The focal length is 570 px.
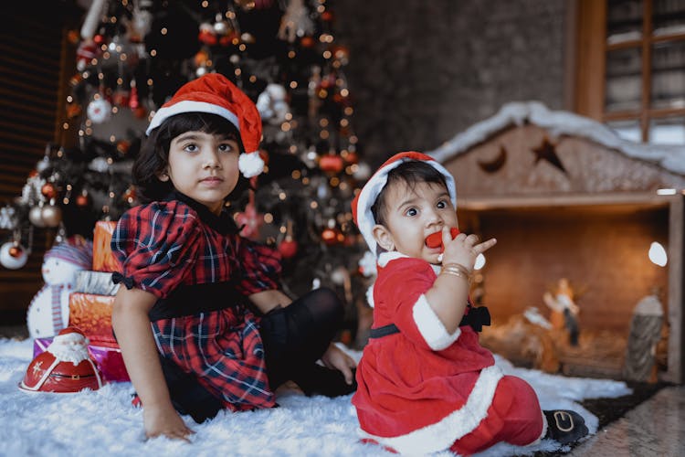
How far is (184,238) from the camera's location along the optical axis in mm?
1106

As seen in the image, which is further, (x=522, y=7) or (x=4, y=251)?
(x=522, y=7)

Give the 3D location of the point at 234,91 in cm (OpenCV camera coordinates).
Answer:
(-26, -32, 135)

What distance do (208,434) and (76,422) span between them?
0.25m

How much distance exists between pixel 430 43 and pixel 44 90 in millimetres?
2274

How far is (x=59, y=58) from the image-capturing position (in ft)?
10.1

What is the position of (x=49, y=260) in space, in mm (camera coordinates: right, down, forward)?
(-954, 103, 1851)

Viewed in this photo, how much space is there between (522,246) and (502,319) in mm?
394

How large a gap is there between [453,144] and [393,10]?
5.86ft

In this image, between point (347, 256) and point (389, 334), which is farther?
point (347, 256)

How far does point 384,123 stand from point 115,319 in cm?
293

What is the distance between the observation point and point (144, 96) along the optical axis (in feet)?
7.85

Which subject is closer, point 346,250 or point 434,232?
point 434,232

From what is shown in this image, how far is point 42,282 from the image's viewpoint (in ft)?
9.64

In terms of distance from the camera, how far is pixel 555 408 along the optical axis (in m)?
1.36

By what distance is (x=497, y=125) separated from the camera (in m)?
2.28

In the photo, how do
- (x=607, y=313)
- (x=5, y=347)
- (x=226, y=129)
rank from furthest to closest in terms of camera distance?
(x=607, y=313) → (x=5, y=347) → (x=226, y=129)

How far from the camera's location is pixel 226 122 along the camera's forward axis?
4.21 feet

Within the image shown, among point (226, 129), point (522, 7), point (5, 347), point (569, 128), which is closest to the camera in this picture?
point (226, 129)

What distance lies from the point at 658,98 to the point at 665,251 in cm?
111

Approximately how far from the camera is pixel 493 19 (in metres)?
3.42

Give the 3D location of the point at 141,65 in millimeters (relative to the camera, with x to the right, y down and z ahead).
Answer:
(-834, -675, 2352)

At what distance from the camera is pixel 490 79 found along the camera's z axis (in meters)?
3.42
